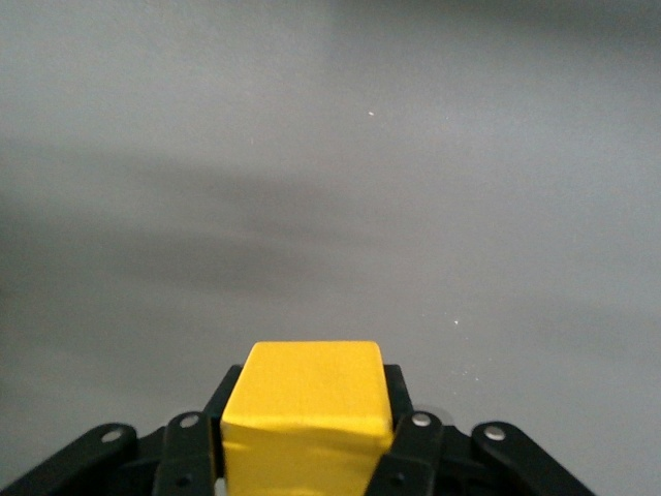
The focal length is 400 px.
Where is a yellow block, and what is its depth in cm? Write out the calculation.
Pixel: (306, 423)
Edges: (222, 418), (390, 418)
Size in the image = 390 - 222 = 168 px
True size ≈ 4.7 cm
Distance = focal length × true size / size in the image = 400 × 4.7 / 168 = 11.2 cm
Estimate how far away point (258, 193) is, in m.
0.443
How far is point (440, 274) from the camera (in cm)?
45.4
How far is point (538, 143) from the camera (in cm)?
39.8
